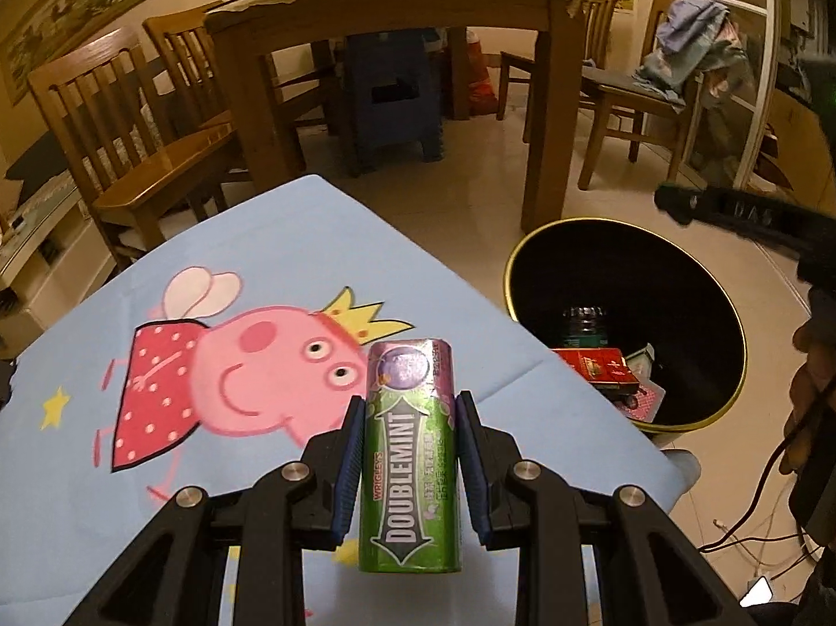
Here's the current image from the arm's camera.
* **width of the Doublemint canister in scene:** 1.0 in
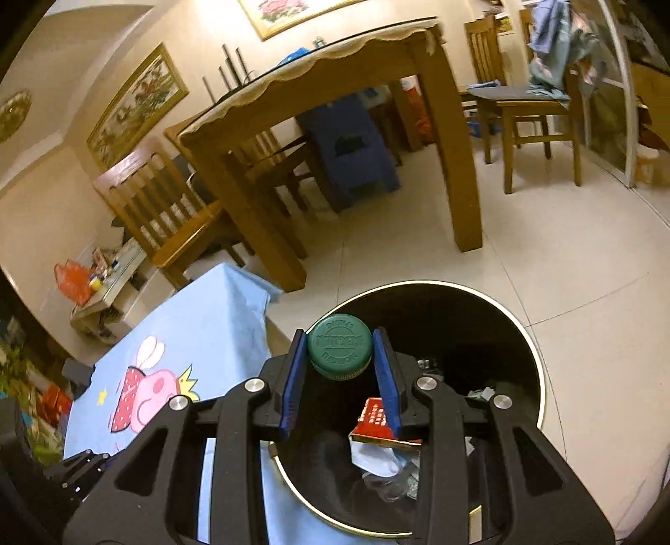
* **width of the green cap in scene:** 1.1 in
